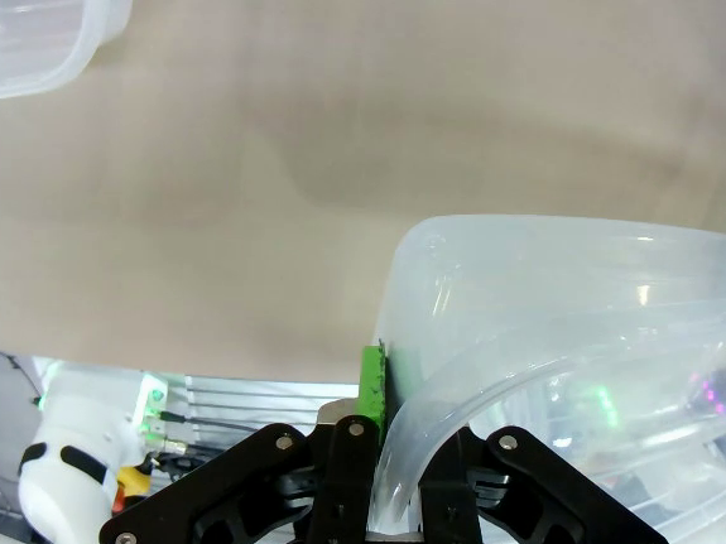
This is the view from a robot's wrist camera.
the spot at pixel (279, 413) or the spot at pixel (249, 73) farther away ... The spot at pixel (279, 413)
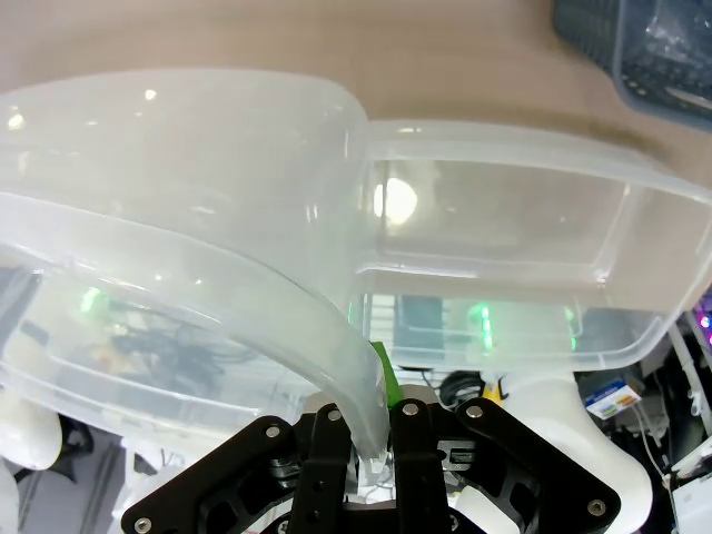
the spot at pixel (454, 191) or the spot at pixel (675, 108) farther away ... The spot at pixel (454, 191)
